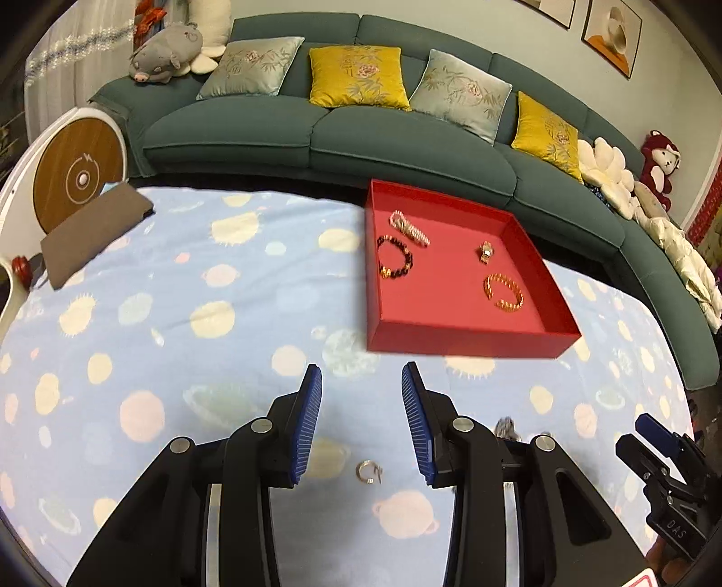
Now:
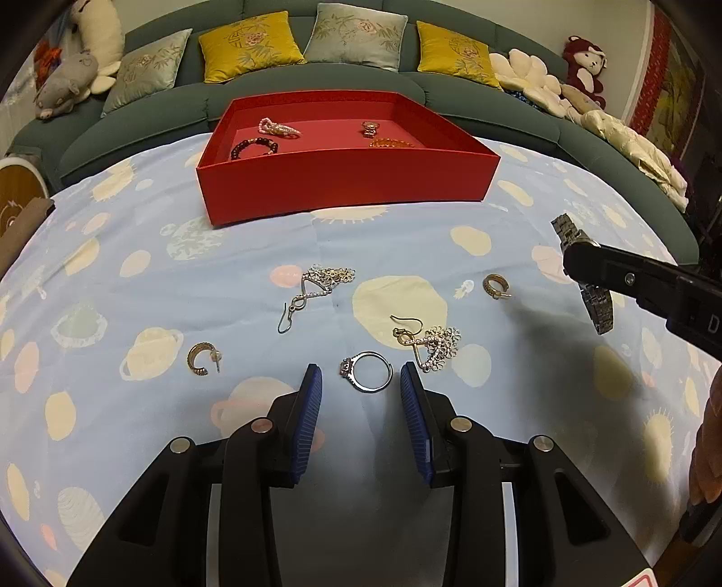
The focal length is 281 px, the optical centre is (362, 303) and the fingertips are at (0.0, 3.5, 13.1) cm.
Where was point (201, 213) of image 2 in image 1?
[352, 326]
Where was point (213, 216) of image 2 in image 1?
[373, 347]
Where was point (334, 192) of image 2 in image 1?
[463, 346]
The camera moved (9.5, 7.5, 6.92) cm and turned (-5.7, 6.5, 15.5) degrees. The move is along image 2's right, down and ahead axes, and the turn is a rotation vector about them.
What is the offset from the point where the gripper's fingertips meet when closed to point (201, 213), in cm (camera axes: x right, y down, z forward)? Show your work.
Same point in image 1: (352, 326)
Lens distortion: too large to triangulate
Depth by eye: about 19.4 cm
Right of the camera: about -13.2 cm
Down from the camera: about -7.4 cm
Offset = (right, down, depth) - fingertips = (-13.2, -7.4, 19.4) - (0.0, 3.5, 13.1) = (-13.2, -10.9, 6.3) cm
Between the fingers? no
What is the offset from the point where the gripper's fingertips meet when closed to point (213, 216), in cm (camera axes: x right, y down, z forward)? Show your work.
Same point in image 1: (373, 347)
Lens distortion: too large to triangulate
Depth by eye: about 17.3 cm
Right of the camera: about -10.6 cm
Down from the camera: about -6.2 cm
Offset = (right, down, depth) - fingertips = (-10.6, -6.2, 17.3) - (0.0, 3.5, 13.1) = (-10.6, -9.7, 4.2) cm
Between the fingers? no
